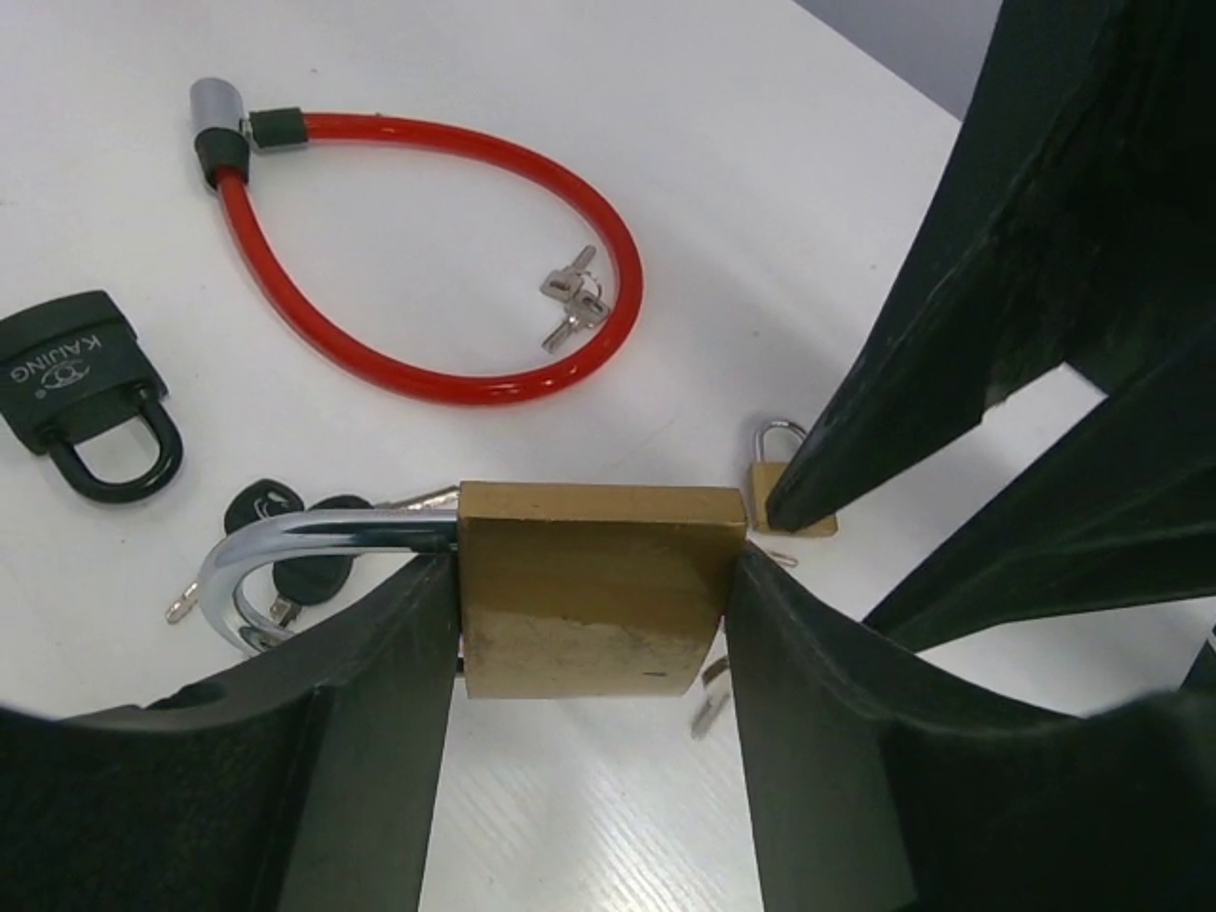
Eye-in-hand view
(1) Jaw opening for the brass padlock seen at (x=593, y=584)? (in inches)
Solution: I'd put it at 1.9 in.
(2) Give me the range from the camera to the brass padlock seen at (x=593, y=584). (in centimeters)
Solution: 13.5 cm from the camera.
